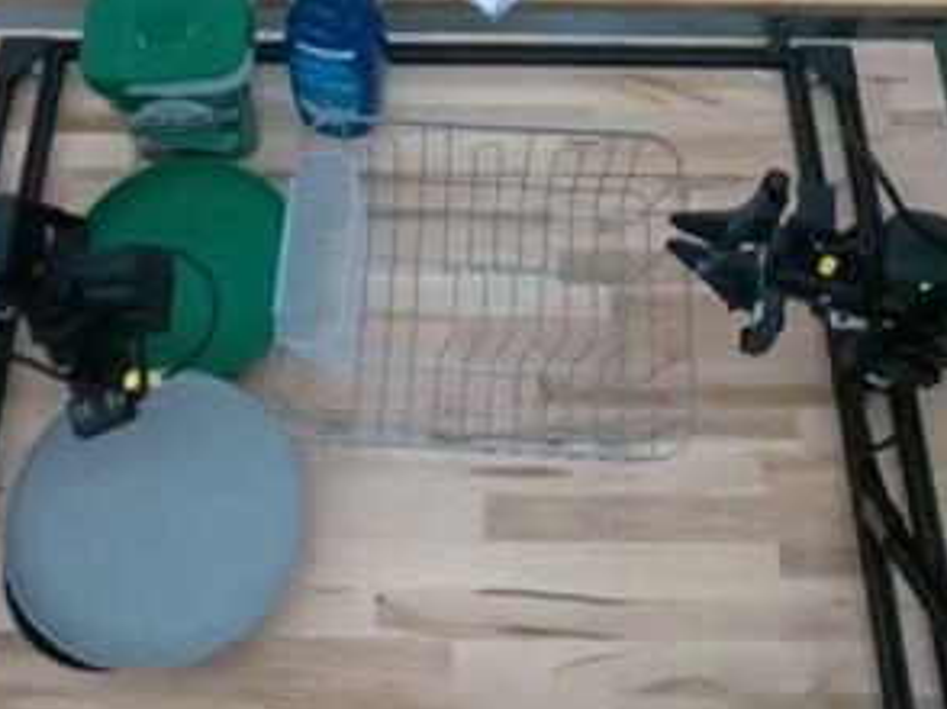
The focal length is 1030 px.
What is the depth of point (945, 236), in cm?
79.7
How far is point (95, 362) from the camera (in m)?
0.893
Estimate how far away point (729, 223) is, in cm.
90.6
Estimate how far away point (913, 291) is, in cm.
81.1
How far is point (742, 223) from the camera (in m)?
0.904
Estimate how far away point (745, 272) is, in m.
0.859
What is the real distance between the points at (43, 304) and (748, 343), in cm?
56.0
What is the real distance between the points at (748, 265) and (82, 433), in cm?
57.4
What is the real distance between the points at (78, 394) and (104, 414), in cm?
3.2
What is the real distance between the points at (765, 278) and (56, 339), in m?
0.603
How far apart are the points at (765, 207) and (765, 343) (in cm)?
13.5
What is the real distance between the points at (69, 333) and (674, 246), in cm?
52.0
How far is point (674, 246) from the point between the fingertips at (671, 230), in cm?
2.1
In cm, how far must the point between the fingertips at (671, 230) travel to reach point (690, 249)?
3.0
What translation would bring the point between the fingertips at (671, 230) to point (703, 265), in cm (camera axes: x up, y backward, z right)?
-3.0, 2.1, 2.3
